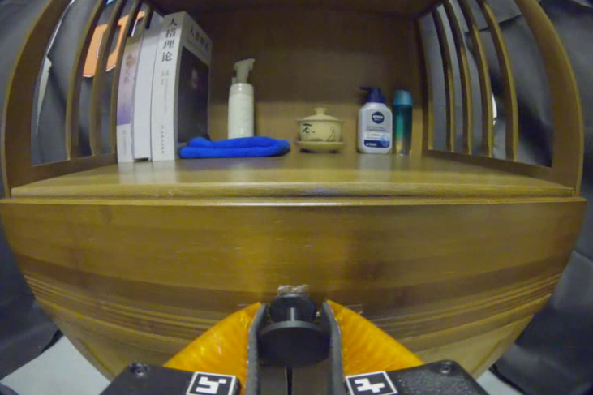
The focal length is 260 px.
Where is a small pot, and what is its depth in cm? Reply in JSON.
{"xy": [317, 126], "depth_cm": 38.6}
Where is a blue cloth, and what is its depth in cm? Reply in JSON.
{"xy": [255, 144], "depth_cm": 33.3}
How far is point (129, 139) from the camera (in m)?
0.307
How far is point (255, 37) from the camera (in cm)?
40.2
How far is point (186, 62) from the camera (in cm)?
31.0
